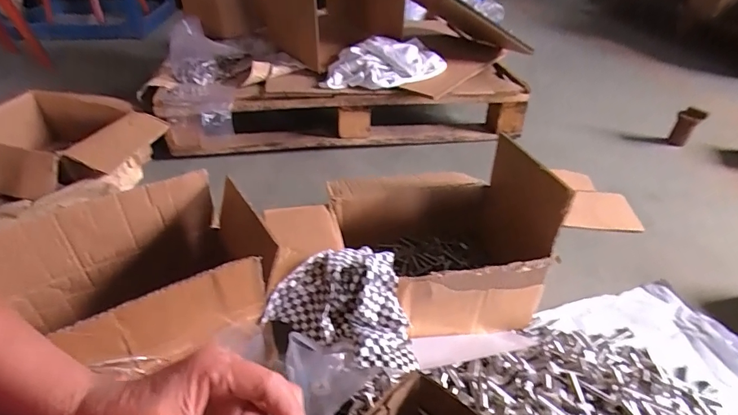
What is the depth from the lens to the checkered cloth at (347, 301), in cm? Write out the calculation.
Edge pixels: (260, 320), (408, 320)
True span across the view ≈ 21.3 cm
Apparent span = 408 - 260 = 148 px
Focal length ≈ 420 px
Distance = focal length * true span / apparent span = 420 * 21.3 / 148 = 60.4 cm
